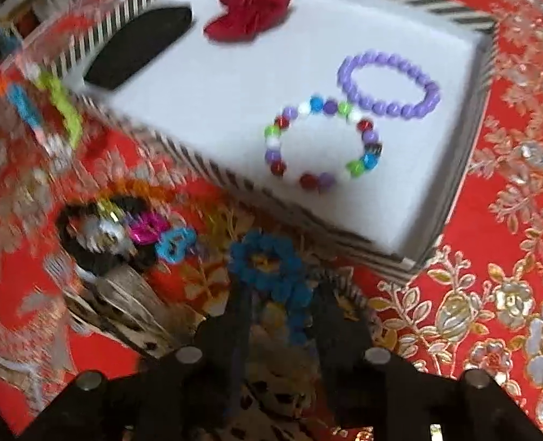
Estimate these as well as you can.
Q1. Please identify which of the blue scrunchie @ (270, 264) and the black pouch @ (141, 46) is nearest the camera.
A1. blue scrunchie

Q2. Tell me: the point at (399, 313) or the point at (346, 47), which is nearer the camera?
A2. point at (399, 313)

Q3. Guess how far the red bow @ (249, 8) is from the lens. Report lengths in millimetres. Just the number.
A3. 237

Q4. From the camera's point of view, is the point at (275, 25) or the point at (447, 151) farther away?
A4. point at (275, 25)

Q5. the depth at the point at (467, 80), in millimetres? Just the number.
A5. 199

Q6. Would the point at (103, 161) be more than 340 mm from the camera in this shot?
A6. No

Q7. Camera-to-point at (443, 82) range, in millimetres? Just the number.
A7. 201

